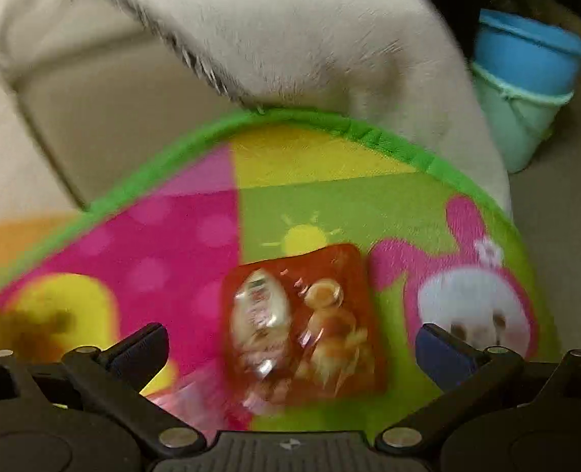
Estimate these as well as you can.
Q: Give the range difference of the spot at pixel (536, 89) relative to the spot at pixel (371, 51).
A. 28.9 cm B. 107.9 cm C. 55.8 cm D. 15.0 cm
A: C. 55.8 cm
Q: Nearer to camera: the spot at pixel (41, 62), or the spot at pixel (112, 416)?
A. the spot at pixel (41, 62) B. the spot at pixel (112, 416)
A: B. the spot at pixel (112, 416)
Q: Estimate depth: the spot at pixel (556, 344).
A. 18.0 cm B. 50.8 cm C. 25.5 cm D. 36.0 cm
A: A. 18.0 cm
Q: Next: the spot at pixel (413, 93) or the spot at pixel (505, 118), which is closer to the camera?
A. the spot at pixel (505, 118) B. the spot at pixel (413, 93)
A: B. the spot at pixel (413, 93)
